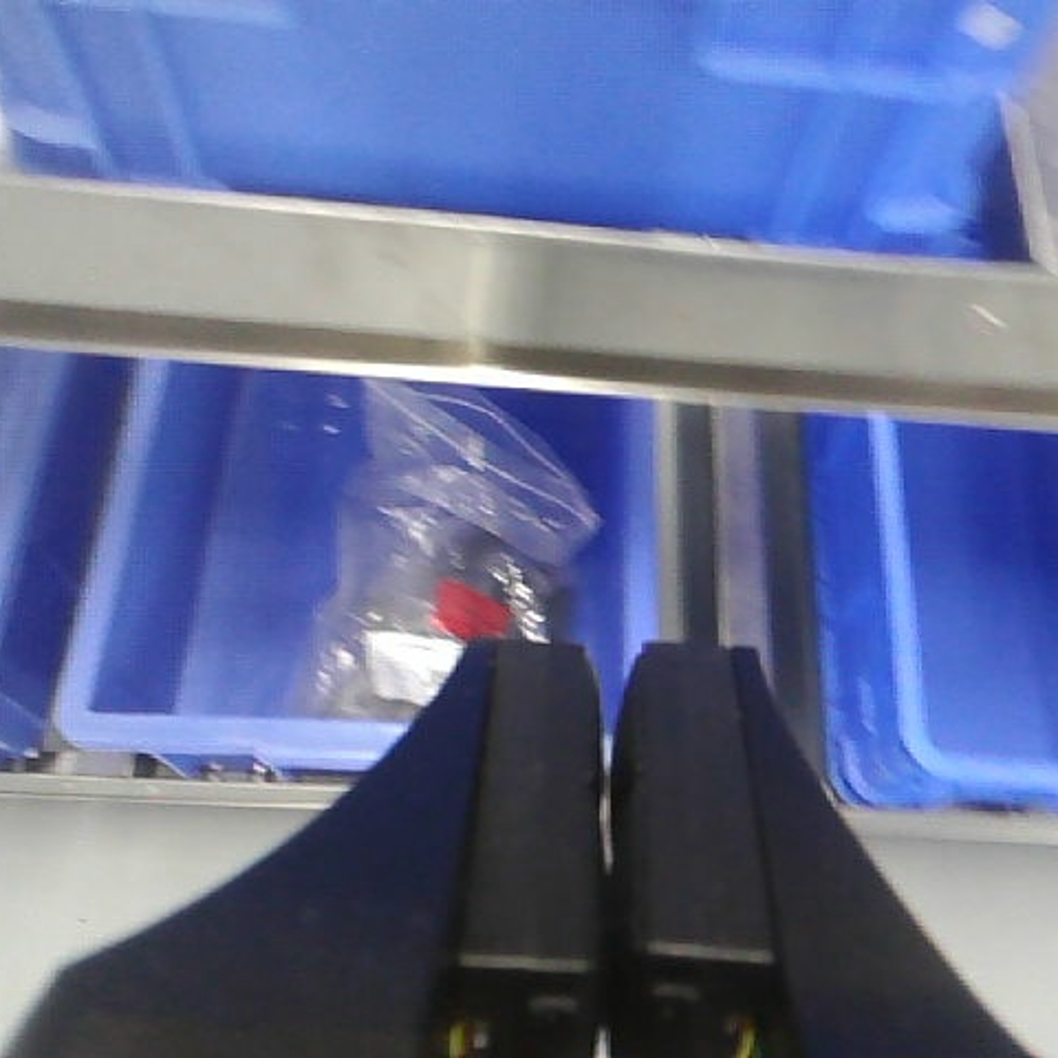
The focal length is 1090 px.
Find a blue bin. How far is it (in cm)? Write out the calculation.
Pixel: (829, 122)
Opposite edges: (12, 124), (995, 124)
Span in the image = 995 - 12 = 983 px
Real span ≈ 31.7 cm
Depth = focal length * real span / span in the image = 1090 * 31.7 / 983 = 35.2 cm
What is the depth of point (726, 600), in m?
0.841
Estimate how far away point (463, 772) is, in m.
0.091
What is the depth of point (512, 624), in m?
0.784
